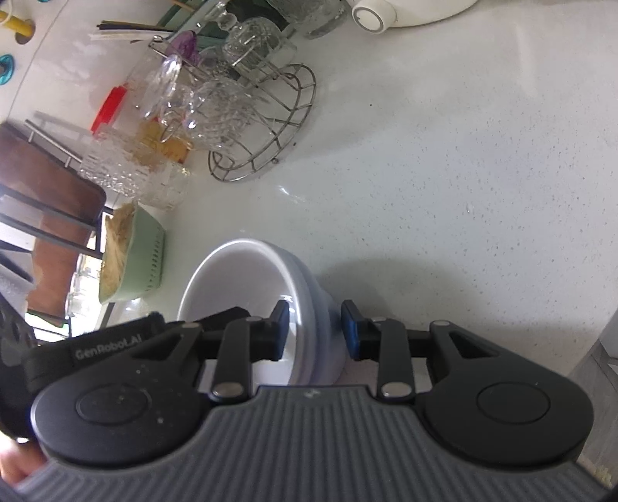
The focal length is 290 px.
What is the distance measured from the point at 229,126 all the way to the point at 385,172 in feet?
0.434

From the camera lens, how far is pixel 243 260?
166mm

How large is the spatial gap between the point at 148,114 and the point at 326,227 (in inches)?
6.74

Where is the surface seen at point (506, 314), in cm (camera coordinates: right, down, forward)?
(10.3, 4.0, 12.4)

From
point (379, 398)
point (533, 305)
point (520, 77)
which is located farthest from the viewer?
point (520, 77)

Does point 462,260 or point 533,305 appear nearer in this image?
point 533,305

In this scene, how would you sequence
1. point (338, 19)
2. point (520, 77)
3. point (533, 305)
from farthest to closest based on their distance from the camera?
point (338, 19) > point (520, 77) > point (533, 305)

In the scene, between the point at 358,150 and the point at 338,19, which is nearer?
the point at 358,150

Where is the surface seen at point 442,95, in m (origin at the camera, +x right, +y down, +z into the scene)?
(0.100, -0.111, 0.184)

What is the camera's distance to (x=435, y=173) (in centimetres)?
17.3

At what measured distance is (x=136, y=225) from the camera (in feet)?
1.018

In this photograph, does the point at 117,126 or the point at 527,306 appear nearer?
the point at 527,306

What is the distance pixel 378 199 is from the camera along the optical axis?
0.193m

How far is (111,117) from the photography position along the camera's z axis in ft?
1.027

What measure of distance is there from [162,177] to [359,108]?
10.98 inches

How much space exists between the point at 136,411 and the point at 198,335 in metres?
0.041

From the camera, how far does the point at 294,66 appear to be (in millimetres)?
306

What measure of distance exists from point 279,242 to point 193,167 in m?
0.237

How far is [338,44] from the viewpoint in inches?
11.06

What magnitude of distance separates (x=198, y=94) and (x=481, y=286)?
0.792ft

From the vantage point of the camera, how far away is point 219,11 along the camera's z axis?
0.700 ft

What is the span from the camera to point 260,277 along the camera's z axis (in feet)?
0.598

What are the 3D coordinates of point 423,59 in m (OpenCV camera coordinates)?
(0.098, -0.160, 0.204)
